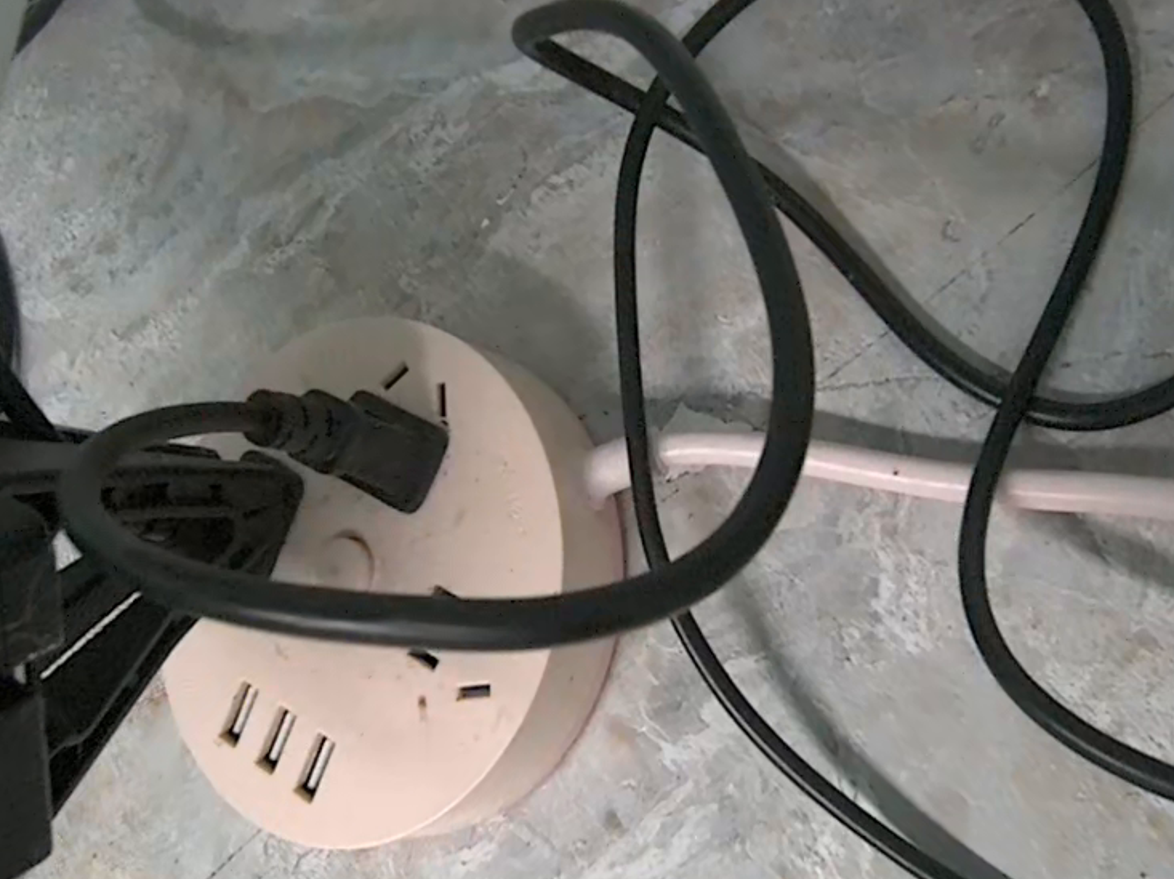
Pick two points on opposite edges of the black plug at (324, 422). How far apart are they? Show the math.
True size ≈ 4.0 cm
Edges: (257, 392), (436, 474)
Size in the image = sqrt((436 - 257)^2 + (474 - 392)^2) = 197 px
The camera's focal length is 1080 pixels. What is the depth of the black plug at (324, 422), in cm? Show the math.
Depth = focal length * true size / size in the image = 1080 * 4.0 / 197 = 21.9 cm
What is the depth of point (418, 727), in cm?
22.2
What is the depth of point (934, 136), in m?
0.233
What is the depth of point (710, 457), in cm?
22.9
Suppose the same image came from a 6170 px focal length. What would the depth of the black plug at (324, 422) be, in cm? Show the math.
Depth = focal length * true size / size in the image = 6170 * 4.0 / 197 = 125.3 cm
